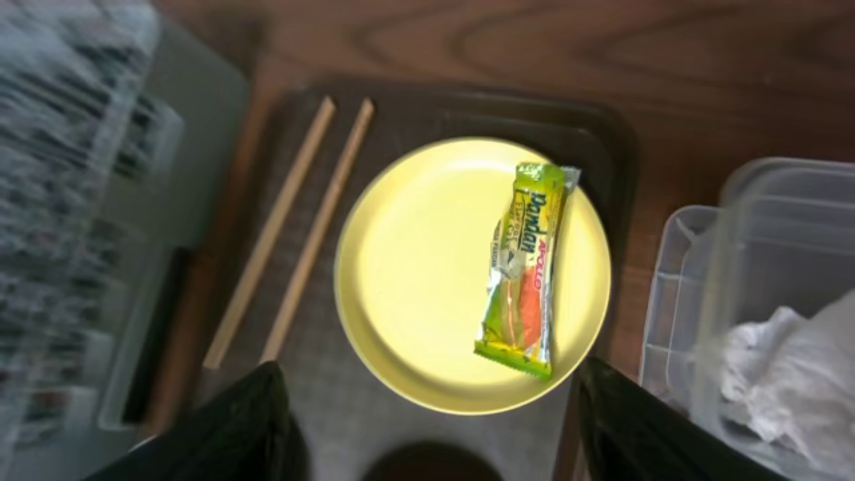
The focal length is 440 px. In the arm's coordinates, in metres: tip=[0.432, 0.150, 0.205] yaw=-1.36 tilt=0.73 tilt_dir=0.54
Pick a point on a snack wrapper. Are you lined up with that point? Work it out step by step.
Snack wrapper: pixel (515, 338)
Going straight down, the gripper lands at: (509, 368)
Gap right in the picture ≈ 0.004 m
Gap up in the picture ≈ 0.019 m
Picture right, in the arm's axes = (cos(yaw), sin(yaw)) = (cos(-1.36), sin(-1.36)) = (0.209, -0.978)
Picture up, in the arm's axes = (-sin(yaw), cos(yaw)) = (0.978, 0.209)
Move = gap right × picture right + gap up × picture up = 0.004 × (0.209, -0.978) + 0.019 × (0.978, 0.209) = (0.019, 0.000) m
Target = tip + move = (0.432, 0.150) + (0.019, 0.000) = (0.451, 0.150) m
Length of the move = √(0.019² + 0.000²) = 0.019 m
Lined up (within 0.02 m)? 0.019 < 0.02, so yes
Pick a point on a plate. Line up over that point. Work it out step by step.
Plate: pixel (429, 209)
Going straight down, the gripper lands at: (509, 368)
Gap right in the picture ≈ -0.054 m
Gap up in the picture ≈ 0.111 m
Picture right, in the arm's axes = (cos(yaw), sin(yaw)) = (cos(-1.36), sin(-1.36)) = (0.209, -0.978)
Picture up, in the arm's axes = (-sin(yaw), cos(yaw)) = (0.978, 0.209)
Move = gap right × picture right + gap up × picture up = -0.054 × (0.209, -0.978) + 0.111 × (0.978, 0.209) = (0.097, 0.076) m
Target = tip + move = (0.432, 0.150) + (0.097, 0.076) = (0.529, 0.226) m
Length of the move = √(0.097² + 0.076²) = 0.123 m
Lined up before moving (within 0.02 m)? 0.123 ≥ 0.02, so no
